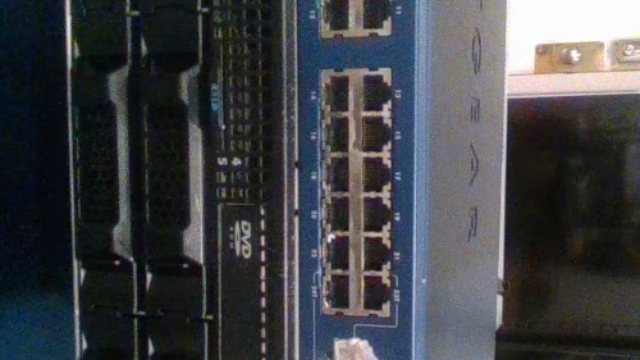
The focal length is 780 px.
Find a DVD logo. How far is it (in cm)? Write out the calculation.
Location: (241, 226)
Endpoints: (243, 220), (243, 258)
Size in the image = 258 - 220 = 38 px
True size ≈ 1.3 cm
Depth = focal length * true size / size in the image = 780 * 1.3 / 38 = 26.7 cm
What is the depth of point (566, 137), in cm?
266.7
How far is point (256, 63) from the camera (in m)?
0.27
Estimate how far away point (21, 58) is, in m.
0.38
